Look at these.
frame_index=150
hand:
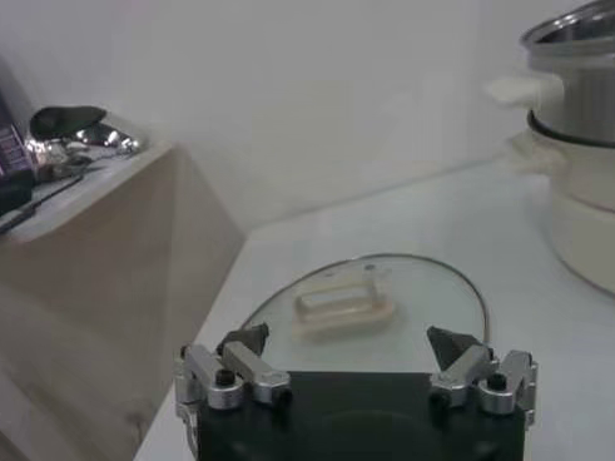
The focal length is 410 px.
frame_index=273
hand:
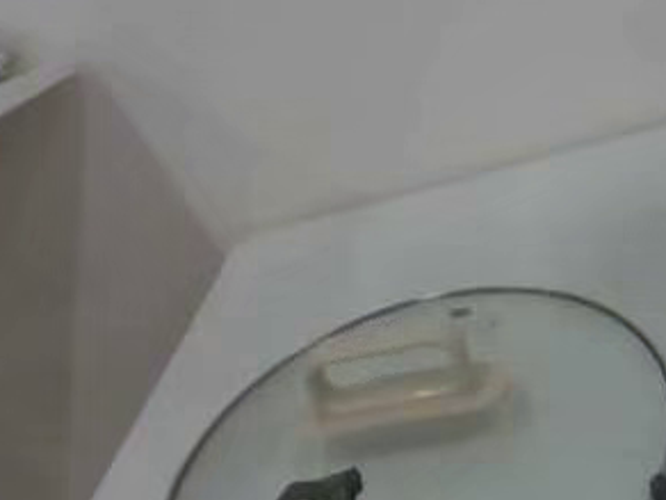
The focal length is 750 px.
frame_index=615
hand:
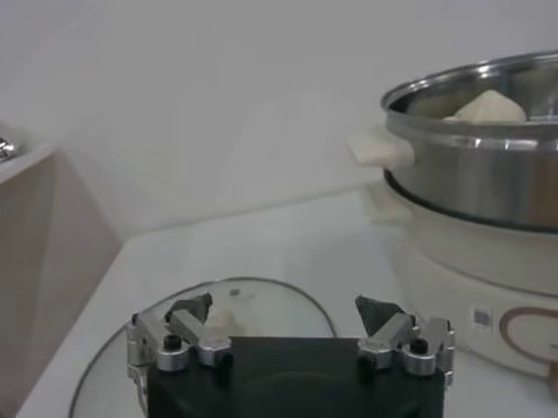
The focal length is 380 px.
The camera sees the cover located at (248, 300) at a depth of 47.6 centimetres.
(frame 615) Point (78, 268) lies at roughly 77.0 centimetres from the camera.
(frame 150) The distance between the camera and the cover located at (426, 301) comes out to 43.1 centimetres.
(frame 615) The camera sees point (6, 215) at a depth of 71.4 centimetres.
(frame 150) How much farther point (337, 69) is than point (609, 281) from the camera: 32.1 centimetres.
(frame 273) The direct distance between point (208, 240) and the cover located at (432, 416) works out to 43.7 centimetres.
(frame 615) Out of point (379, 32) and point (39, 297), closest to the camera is point (379, 32).
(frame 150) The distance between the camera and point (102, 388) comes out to 108.4 centimetres.
